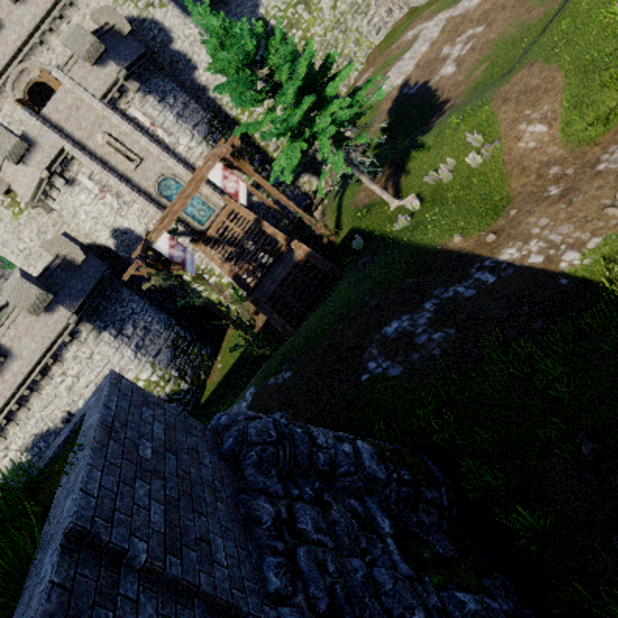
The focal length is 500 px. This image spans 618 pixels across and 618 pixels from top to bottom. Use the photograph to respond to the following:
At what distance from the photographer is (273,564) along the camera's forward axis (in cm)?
572

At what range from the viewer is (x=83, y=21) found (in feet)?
93.5

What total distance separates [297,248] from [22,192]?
61.4 feet

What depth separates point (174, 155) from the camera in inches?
1126

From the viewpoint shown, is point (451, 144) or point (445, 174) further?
point (451, 144)

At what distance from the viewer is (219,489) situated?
6506 mm

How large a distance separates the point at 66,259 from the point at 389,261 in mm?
18464

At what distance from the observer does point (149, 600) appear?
4262mm

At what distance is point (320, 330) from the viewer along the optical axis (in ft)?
52.7

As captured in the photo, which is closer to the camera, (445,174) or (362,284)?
(362,284)

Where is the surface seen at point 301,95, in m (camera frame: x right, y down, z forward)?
(-0.28, -8.49, 19.01)

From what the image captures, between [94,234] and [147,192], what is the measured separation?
4.71 m

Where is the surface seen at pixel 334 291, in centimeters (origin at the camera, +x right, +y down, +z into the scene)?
(91, -74, 1846)

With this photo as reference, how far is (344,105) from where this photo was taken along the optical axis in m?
17.7

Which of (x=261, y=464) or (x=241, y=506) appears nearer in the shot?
(x=241, y=506)

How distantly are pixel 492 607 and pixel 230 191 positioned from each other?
17153 millimetres

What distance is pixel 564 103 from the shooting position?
15.6 metres

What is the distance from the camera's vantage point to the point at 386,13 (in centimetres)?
4060

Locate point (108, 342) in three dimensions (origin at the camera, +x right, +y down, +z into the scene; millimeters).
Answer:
(-10944, 1738, 26896)

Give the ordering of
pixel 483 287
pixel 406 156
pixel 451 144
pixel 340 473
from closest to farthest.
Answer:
pixel 340 473
pixel 483 287
pixel 451 144
pixel 406 156

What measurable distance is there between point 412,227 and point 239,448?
12.5 meters

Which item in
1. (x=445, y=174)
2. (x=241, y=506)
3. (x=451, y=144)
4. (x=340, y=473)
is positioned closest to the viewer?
(x=241, y=506)

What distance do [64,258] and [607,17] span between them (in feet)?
85.5
